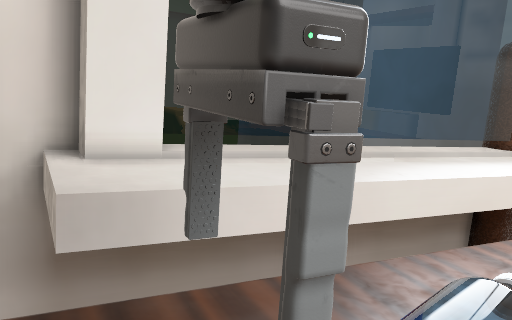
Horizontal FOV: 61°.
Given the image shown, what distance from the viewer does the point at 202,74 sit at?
0.687 ft

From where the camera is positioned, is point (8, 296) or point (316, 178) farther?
point (8, 296)

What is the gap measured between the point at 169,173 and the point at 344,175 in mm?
325

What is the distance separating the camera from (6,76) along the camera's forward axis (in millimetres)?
506

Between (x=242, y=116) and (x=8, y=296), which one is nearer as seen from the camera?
(x=242, y=116)

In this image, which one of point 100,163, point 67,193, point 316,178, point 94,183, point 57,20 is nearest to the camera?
point 316,178

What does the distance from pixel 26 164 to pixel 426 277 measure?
47.7 cm

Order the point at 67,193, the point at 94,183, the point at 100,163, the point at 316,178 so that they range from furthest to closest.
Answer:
the point at 100,163 → the point at 94,183 → the point at 67,193 → the point at 316,178

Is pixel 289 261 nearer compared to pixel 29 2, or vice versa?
pixel 289 261

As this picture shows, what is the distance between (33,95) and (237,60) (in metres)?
0.437

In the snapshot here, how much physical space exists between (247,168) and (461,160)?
0.442m

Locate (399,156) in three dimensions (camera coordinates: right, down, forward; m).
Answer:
(0.243, -0.006, 0.738)

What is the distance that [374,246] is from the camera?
0.842 meters

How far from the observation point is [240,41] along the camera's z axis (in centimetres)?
17.0

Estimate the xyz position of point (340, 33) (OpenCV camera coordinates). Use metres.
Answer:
(0.032, -0.048, 0.164)

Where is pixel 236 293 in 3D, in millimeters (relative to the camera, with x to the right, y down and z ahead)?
(-17, 116, 377)

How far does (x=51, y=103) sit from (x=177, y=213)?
252 mm

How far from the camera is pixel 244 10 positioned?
0.546 ft

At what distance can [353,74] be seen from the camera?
0.173 m

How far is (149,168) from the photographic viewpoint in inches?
18.84

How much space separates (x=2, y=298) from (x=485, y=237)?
0.907m

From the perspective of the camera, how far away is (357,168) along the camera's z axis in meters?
0.590

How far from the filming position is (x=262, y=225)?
44.6cm
